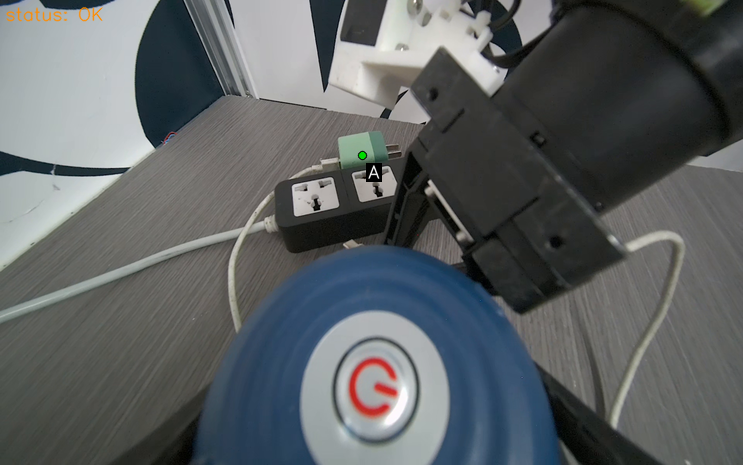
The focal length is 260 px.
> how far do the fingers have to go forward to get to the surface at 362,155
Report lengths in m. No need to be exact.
0.18
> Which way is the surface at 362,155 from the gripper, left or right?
left
